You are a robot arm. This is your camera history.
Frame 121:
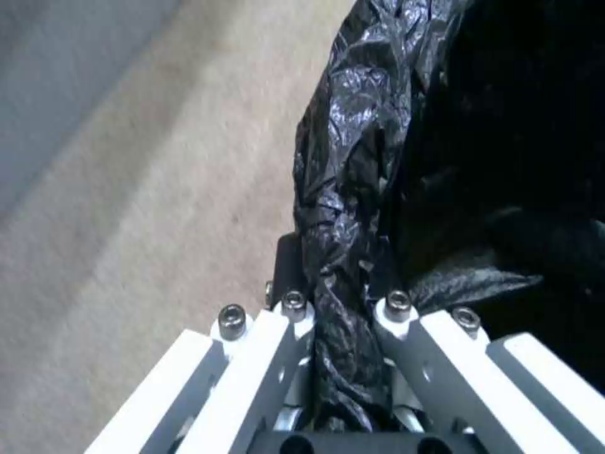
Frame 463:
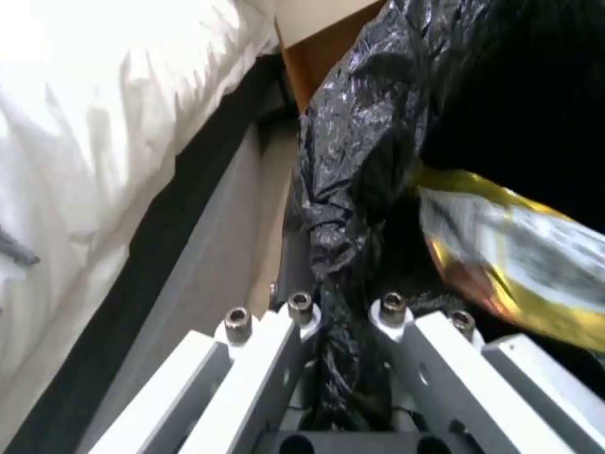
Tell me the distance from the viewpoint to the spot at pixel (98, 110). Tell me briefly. Looks like 37.9 centimetres.
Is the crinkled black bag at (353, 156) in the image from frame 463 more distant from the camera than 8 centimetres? yes
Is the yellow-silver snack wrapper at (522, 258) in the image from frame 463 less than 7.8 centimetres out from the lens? no
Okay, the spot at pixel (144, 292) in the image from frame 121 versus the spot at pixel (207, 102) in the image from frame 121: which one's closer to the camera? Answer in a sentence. Pretty sure it's the spot at pixel (144, 292) in the image from frame 121.
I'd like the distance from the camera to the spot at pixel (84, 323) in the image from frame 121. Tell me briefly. 33.3 centimetres.
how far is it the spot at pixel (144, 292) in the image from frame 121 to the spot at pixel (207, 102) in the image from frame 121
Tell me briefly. Around 20.9 centimetres, point to point.
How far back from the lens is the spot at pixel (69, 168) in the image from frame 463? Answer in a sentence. It's 33.5 centimetres away.
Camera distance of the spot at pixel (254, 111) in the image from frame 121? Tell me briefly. Roughly 44.4 centimetres from the viewpoint.
